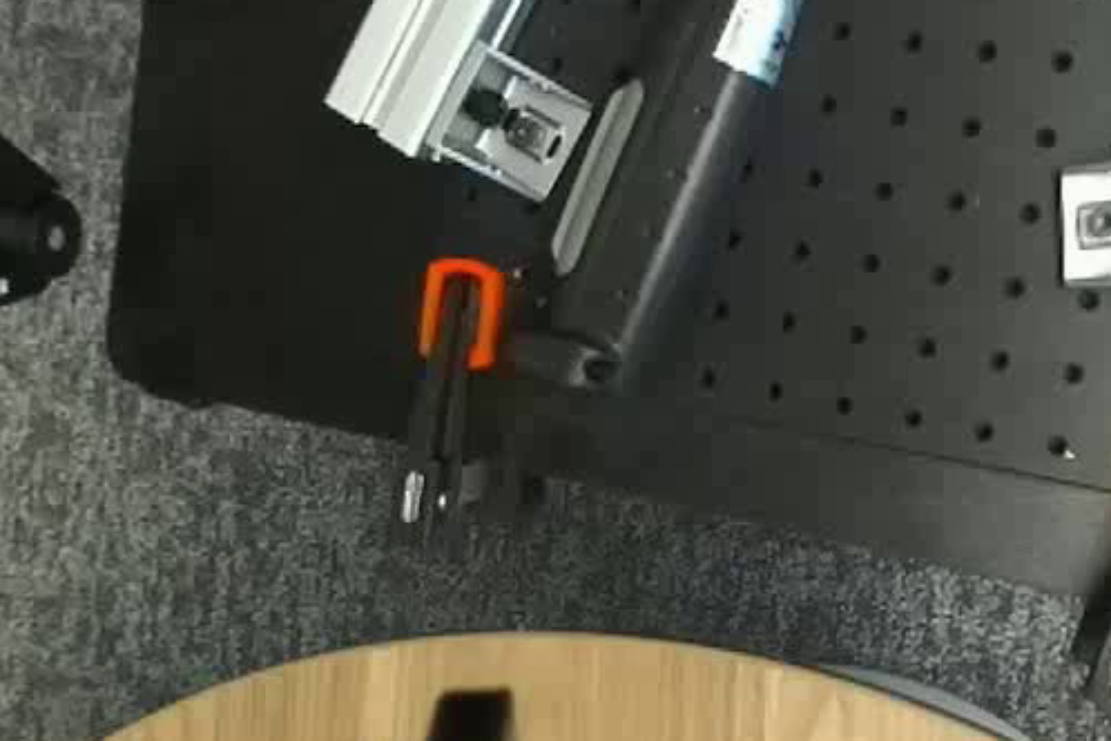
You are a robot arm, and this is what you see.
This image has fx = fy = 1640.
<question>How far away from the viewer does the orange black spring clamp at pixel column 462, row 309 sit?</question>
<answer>approximately 60.3 cm</answer>
